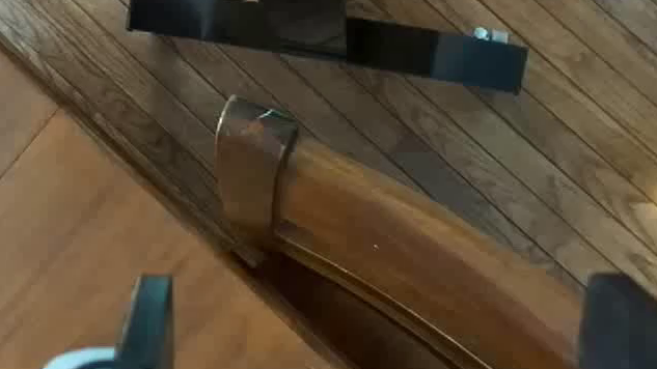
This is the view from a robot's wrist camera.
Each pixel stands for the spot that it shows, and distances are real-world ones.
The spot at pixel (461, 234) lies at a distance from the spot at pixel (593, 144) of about 100.3 cm.
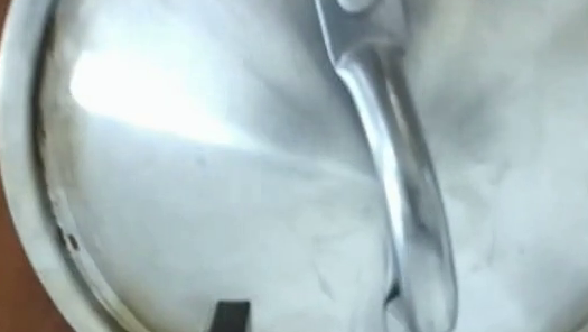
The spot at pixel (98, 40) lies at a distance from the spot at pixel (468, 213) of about 9.8 cm.
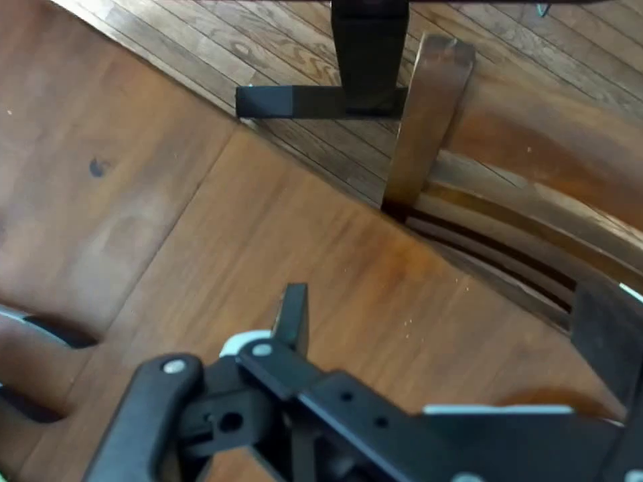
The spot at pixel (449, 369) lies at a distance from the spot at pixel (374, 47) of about 47.6 cm.
